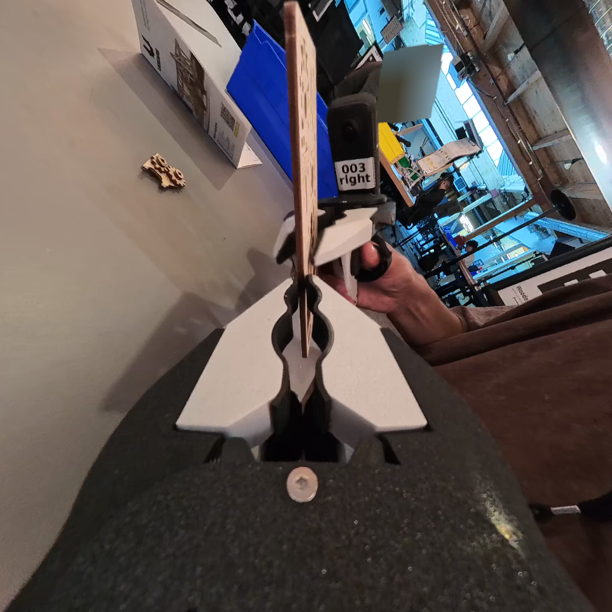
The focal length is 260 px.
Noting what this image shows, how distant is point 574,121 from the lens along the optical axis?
2977mm

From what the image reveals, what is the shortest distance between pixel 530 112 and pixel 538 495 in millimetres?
7145

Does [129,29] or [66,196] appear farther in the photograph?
[129,29]

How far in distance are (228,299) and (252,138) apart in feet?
1.18

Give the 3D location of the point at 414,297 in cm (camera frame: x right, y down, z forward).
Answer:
(14.0, -1.0, 33.0)

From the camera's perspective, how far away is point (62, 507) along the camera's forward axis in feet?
0.36

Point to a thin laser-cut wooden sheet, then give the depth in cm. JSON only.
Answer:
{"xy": [303, 132], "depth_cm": 11.0}

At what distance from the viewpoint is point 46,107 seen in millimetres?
187

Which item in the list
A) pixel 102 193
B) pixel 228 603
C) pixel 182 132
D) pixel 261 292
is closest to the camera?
pixel 228 603

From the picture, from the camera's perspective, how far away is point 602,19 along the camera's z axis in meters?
2.28

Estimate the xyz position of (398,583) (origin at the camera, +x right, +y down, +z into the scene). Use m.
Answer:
(0.014, 0.042, 0.039)

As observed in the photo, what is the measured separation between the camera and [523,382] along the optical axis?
25.1 cm

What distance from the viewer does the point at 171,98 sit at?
31.4 cm

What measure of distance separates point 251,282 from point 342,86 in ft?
6.99

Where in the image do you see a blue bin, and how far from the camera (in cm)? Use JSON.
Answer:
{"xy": [265, 99], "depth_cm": 43.9}

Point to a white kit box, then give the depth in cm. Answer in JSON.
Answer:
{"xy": [192, 83], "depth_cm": 28.3}

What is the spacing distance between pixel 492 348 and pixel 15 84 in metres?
0.49

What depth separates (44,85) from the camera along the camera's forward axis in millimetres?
194

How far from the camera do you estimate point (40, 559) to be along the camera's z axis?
0.324 ft

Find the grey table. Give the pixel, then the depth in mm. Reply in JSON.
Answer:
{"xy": [82, 231], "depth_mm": 166}

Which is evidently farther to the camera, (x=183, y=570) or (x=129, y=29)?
(x=129, y=29)
